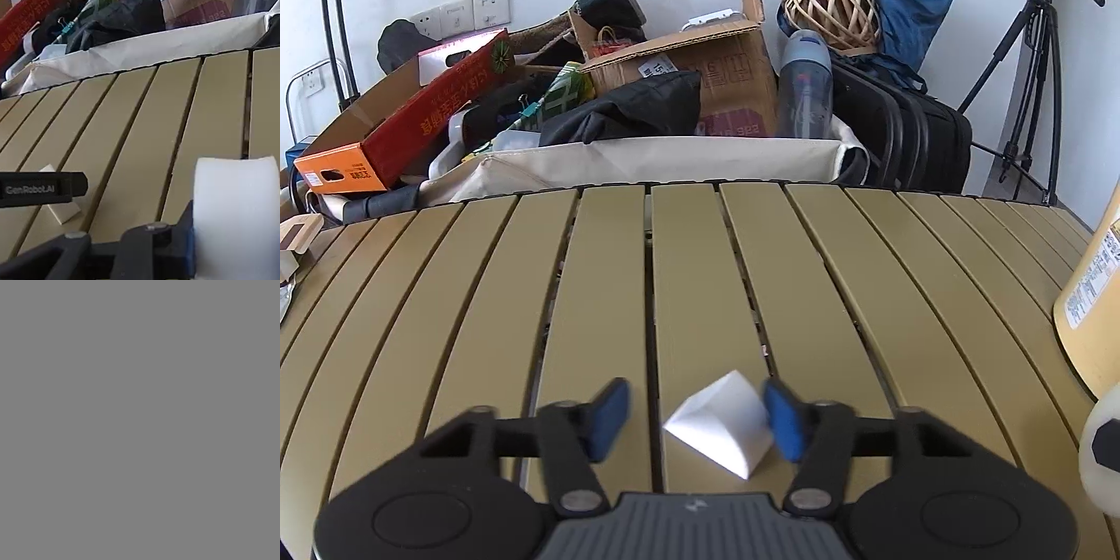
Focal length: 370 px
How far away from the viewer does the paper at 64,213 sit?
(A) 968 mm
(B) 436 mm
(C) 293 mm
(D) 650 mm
(C) 293 mm
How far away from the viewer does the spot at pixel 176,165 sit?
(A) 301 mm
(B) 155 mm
(A) 301 mm
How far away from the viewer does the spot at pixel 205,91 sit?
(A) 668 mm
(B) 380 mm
(B) 380 mm
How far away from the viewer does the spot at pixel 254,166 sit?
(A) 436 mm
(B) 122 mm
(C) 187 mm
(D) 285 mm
(B) 122 mm
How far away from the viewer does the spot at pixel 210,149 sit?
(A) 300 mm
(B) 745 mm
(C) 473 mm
(A) 300 mm
